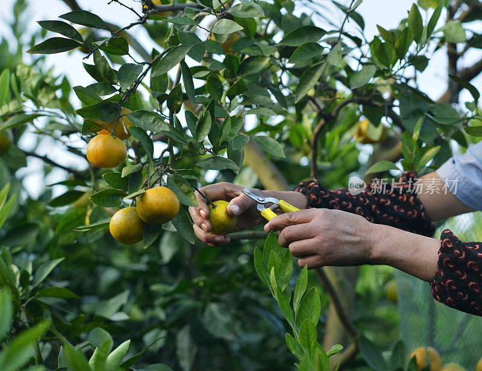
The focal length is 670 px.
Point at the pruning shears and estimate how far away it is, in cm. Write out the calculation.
Pixel: (269, 200)
Opposite edges: (241, 191), (297, 211)
Apparent size = sqrt((297 - 241)^2 + (211 - 191)^2) = 59 px
Actual size ≈ 10.9 cm
Depth = focal length * actual size / apparent size = 670 * 10.9 / 59 = 123.8 cm
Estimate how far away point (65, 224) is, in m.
1.477
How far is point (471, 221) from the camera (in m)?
1.496
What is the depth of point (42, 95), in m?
1.489
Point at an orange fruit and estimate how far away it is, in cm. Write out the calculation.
Pixel: (158, 205)
Opposite edges: (137, 210), (178, 200)
Apparent size = sqrt((178 - 137)^2 + (210 - 200)^2) = 42 px
Actual size ≈ 6.4 cm
Depth = focal length * actual size / apparent size = 670 * 6.4 / 42 = 102.1 cm
